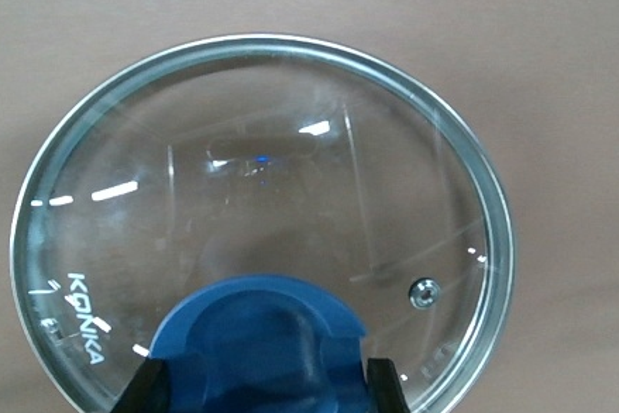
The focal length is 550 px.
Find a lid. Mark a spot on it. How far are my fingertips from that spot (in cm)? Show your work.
Where the fingertips would meet: at (267, 384), depth ≈ 16.4 cm
Lid: at (236, 157), depth ≈ 18.6 cm
Ahead = object depth - fingertip depth = 18.6 - 16.4 = 2.2 cm
Right of the fingertips ≈ -1.2 cm
Down from the fingertips ≈ -6.9 cm
Total distance = √(ahead² + right² + down²) = √(2.2² + (-1.2)² + (-6.9)²) = 7.3 cm
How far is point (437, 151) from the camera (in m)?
0.191
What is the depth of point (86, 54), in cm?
18.5
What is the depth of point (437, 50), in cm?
19.7
